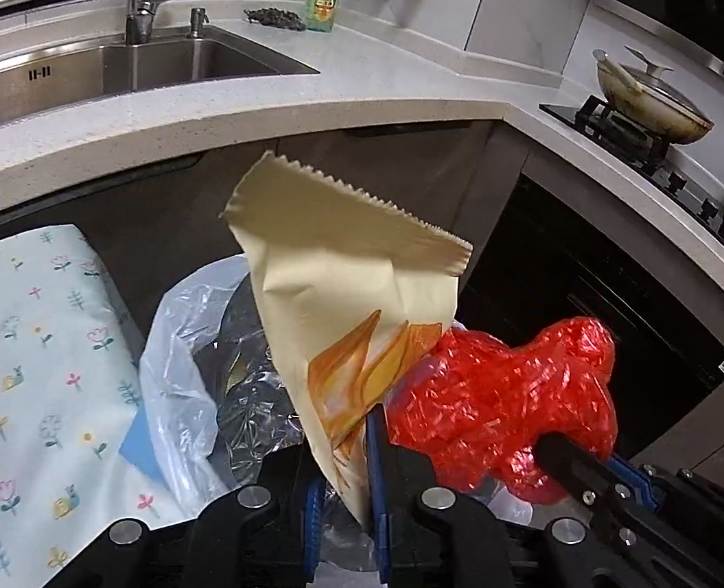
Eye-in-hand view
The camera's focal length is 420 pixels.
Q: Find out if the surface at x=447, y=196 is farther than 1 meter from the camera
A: no
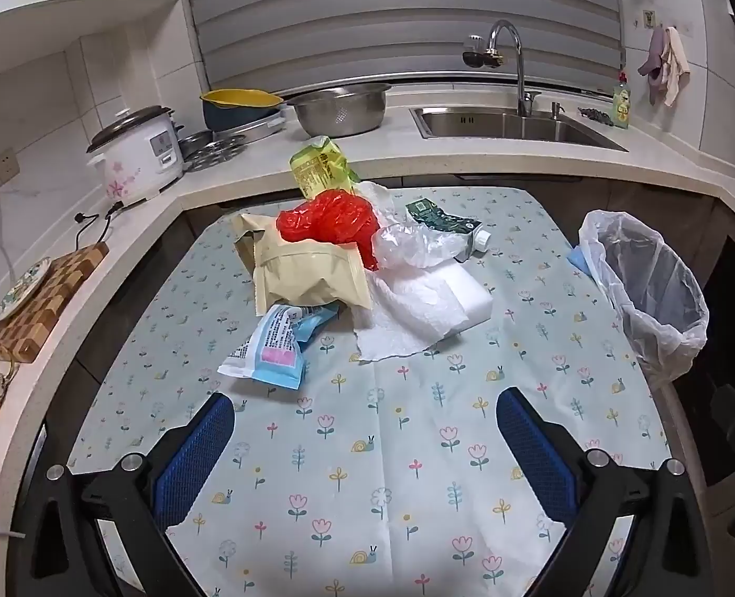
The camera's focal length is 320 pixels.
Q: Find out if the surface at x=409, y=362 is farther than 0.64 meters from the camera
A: no
